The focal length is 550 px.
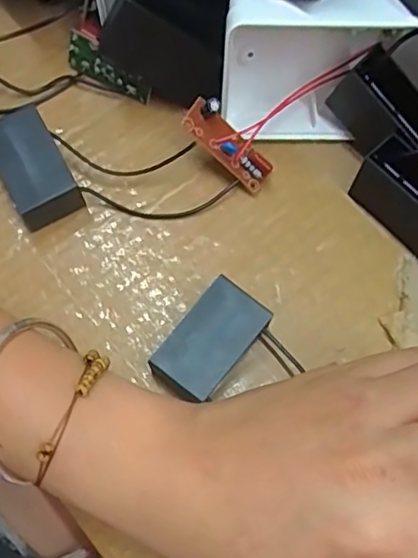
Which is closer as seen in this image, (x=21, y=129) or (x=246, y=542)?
(x=246, y=542)

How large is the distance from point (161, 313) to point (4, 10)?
7.14 inches

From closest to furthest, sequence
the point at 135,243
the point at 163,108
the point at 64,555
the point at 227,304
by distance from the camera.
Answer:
the point at 227,304, the point at 135,243, the point at 163,108, the point at 64,555

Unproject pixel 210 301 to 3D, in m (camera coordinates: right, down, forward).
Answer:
(0.000, 0.010, 0.225)

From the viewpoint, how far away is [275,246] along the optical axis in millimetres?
253

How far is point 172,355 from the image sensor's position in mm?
216

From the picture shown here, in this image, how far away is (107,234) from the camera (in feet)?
0.832

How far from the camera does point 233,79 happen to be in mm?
267

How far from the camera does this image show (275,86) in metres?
0.269

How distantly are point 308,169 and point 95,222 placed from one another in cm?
10.2

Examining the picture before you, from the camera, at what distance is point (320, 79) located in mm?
263

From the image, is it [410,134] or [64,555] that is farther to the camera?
[64,555]

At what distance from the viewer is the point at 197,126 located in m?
0.250

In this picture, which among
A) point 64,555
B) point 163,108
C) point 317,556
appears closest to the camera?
point 317,556

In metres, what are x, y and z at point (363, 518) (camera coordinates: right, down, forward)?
(0.042, 0.066, 0.141)

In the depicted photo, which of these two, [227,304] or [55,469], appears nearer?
[55,469]

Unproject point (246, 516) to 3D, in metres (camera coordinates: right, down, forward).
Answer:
(0.011, 0.070, 0.152)

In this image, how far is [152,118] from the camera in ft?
0.912

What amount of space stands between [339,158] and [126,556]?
7.97 inches

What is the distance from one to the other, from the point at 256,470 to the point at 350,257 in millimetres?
124

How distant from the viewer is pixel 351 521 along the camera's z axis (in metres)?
0.141

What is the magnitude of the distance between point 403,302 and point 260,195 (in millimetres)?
80

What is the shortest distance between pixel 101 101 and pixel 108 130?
1.6 cm
